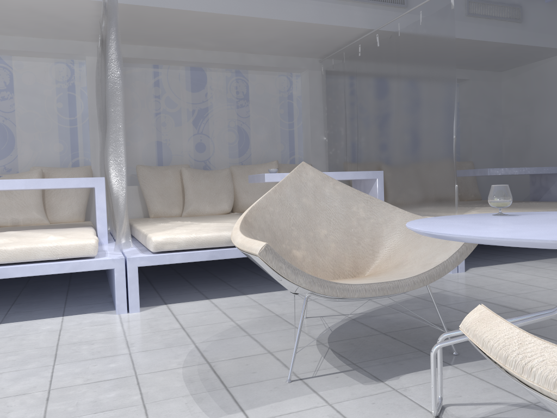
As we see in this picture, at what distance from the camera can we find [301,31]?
167 inches

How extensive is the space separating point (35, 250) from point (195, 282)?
3.85 feet

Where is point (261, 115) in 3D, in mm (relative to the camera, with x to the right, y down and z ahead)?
(-177, -1003, 5154)

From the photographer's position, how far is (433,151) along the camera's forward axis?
139 inches

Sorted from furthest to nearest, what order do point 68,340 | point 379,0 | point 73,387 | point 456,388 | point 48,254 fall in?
1. point 379,0
2. point 48,254
3. point 68,340
4. point 73,387
5. point 456,388

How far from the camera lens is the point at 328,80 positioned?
4.99m

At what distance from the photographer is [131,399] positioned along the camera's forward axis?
1.49 meters

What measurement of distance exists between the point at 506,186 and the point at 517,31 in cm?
422

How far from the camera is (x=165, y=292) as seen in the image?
306 cm

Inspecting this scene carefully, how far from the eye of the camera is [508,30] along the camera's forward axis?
4.82 m

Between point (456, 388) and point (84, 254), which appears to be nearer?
point (456, 388)

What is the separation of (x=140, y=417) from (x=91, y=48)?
3.81 m

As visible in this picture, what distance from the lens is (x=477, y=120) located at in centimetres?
599

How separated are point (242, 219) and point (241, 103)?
3356mm

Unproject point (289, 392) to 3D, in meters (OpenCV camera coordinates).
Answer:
(0.03, 0.57, 1.51)

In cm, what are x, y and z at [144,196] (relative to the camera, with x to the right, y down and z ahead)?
(-123, -11, 444)

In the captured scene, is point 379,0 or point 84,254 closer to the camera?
point 84,254

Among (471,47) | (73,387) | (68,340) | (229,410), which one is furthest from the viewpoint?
(471,47)

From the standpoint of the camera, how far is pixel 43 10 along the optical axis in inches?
140

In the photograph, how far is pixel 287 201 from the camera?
2.15m

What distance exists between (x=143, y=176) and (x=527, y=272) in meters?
3.26

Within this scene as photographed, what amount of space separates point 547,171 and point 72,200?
4.50 meters

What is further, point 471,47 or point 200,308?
point 471,47
